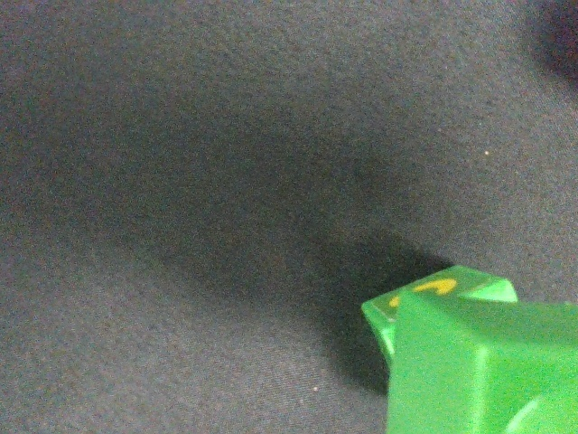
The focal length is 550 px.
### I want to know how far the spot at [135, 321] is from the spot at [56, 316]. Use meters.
~0.023 meters

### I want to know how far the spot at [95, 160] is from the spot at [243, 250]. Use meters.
~0.051 meters

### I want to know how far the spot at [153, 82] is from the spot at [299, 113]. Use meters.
~0.044 meters

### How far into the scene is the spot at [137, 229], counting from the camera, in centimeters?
~16.3 centimeters

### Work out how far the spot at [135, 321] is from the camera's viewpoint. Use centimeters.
~16.3 centimeters

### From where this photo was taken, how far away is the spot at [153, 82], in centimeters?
~16.2 centimeters

